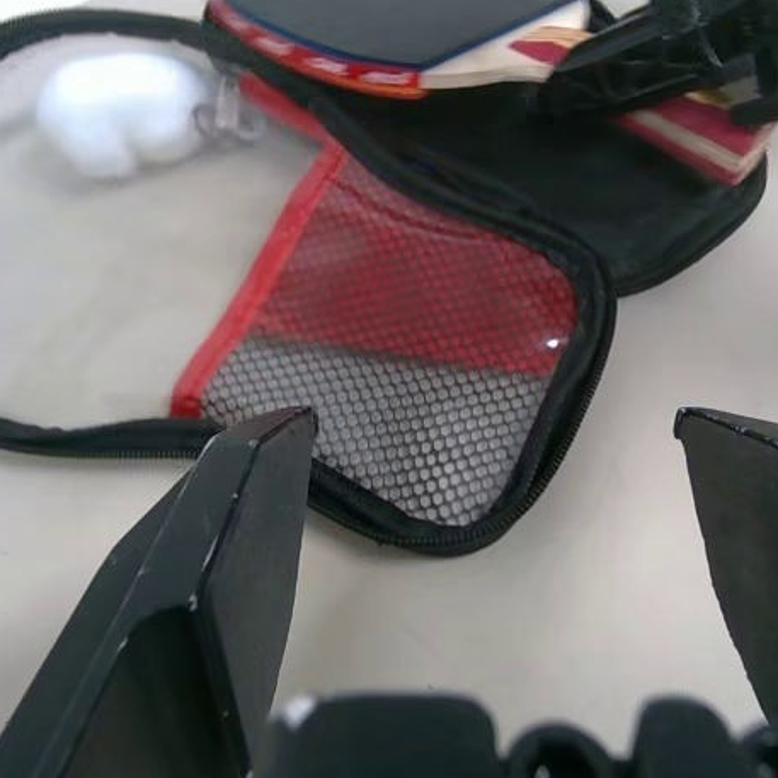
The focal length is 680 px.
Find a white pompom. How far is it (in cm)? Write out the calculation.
Location: (116, 113)
Edge pixels: (36, 115), (194, 115)
Apparent size = 194 - 36 = 158 px
Actual size: about 6.0 cm
Distance = focal length * actual size / apparent size = 680 * 6.0 / 158 = 25.8 cm
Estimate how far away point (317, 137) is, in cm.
26.0
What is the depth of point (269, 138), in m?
0.28
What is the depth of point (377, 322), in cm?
21.8
